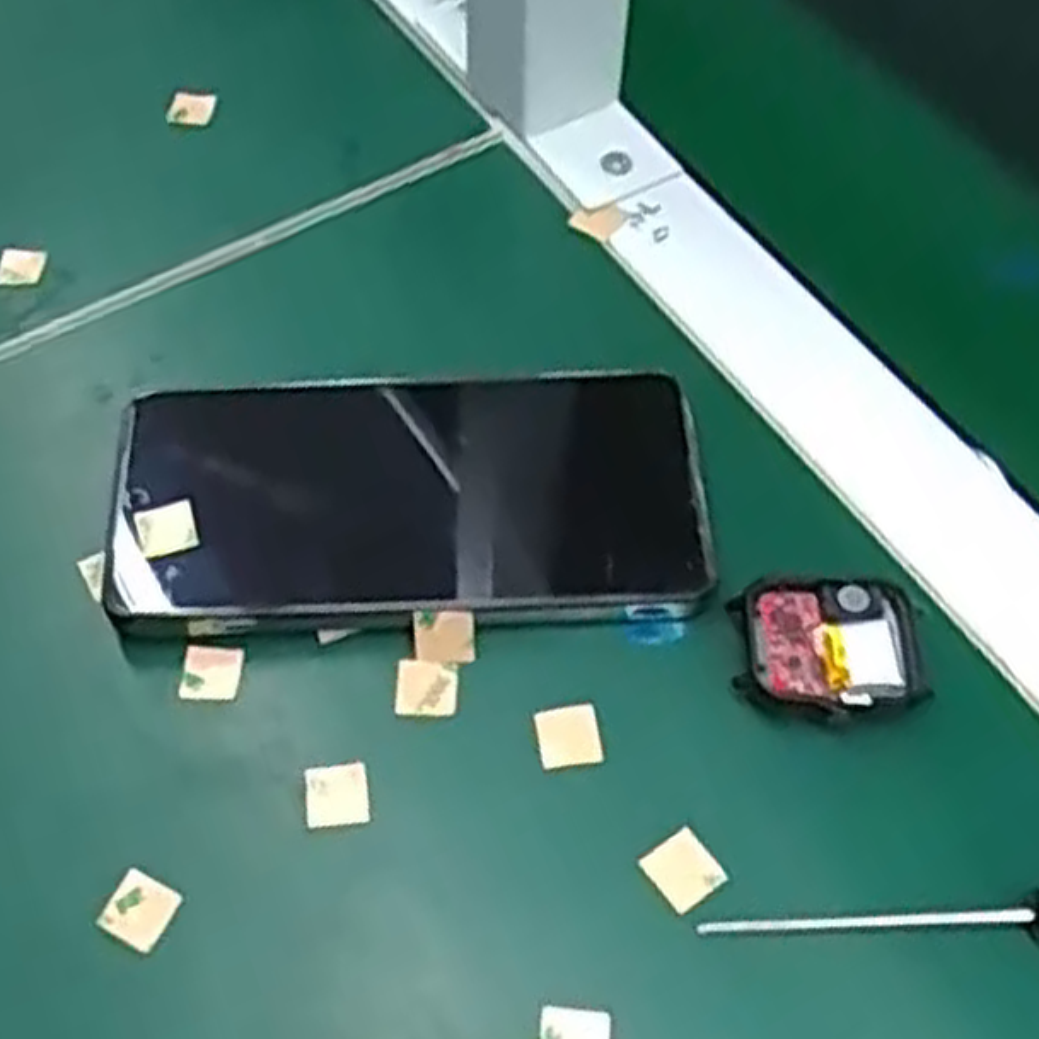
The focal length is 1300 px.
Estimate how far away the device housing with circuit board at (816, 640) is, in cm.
33.2
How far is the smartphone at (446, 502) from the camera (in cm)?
36.4
